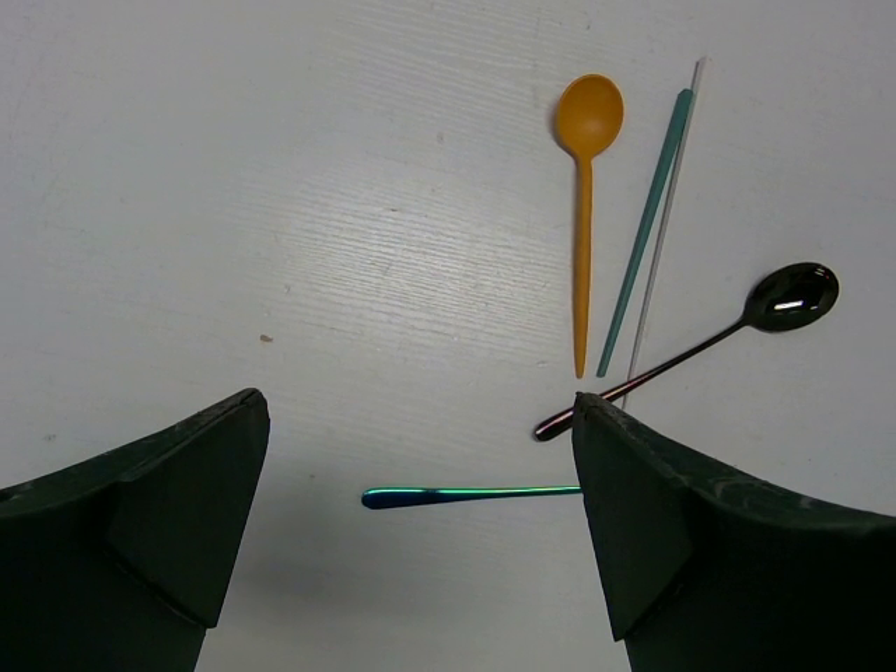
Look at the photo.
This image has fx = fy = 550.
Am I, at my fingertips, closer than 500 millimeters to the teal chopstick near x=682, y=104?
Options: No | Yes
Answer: Yes
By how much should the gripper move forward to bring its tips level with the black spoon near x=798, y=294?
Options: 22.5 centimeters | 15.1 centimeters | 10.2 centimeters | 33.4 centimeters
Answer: 15.1 centimeters
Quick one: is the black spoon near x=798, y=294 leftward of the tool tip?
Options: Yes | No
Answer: No
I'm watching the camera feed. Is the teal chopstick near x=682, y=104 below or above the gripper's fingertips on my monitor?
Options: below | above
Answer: above
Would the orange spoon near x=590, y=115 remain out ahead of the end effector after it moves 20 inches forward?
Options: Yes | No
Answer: No
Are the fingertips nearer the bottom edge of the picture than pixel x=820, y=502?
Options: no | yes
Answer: no
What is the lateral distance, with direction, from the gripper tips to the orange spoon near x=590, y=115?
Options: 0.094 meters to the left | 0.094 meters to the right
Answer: 0.094 meters to the right
